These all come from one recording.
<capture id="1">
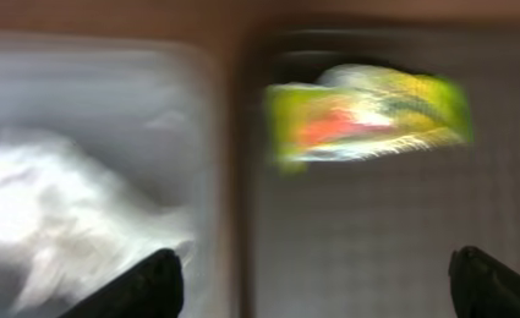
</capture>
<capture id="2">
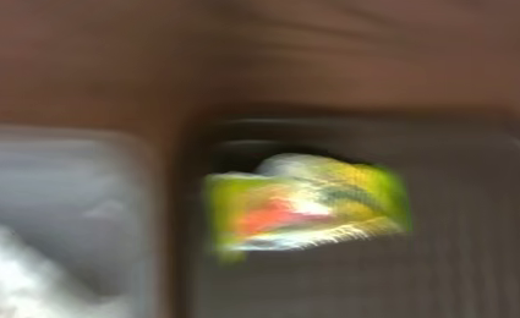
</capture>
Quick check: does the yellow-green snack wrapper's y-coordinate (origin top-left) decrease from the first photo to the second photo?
no
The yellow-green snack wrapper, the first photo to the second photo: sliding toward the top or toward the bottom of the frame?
toward the bottom
